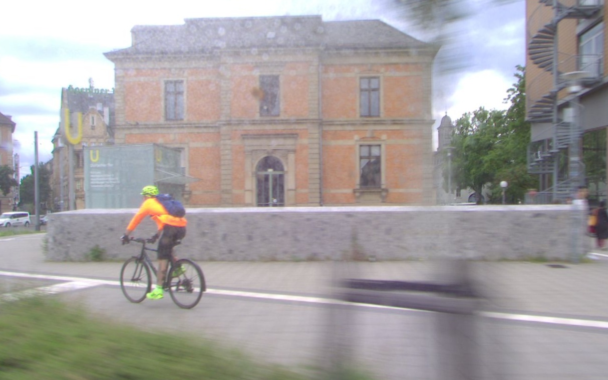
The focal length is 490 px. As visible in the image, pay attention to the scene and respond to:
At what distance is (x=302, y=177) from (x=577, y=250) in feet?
66.1

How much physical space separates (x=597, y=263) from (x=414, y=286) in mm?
5748

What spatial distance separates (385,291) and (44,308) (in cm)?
501

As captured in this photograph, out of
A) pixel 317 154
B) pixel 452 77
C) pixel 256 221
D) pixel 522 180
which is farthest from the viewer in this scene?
pixel 522 180

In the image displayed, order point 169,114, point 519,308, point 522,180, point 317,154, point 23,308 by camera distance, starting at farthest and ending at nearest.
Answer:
point 522,180 > point 169,114 > point 317,154 > point 519,308 > point 23,308

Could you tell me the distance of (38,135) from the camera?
38302 mm

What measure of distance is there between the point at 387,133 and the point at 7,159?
7322 centimetres

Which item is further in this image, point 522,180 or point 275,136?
point 522,180

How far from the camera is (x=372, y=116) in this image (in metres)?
30.8

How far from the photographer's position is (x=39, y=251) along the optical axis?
680 inches

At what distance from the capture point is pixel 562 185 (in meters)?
26.5

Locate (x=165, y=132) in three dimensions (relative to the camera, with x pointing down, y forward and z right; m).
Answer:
(-3.48, 31.41, -8.71)

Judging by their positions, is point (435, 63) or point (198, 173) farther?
point (198, 173)

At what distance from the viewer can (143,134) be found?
3150 centimetres

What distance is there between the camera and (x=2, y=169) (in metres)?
71.2

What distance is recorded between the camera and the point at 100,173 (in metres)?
22.5

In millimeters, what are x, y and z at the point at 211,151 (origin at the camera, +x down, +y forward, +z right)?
(-2308, 31171, -5826)

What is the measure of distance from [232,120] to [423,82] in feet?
95.0

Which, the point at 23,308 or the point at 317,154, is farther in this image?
the point at 317,154

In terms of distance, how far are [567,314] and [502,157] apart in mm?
60561

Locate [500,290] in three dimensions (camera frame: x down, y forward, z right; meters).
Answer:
(1.57, 7.88, 3.21)

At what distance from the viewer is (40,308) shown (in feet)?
16.2

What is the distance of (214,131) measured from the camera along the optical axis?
31.2 metres
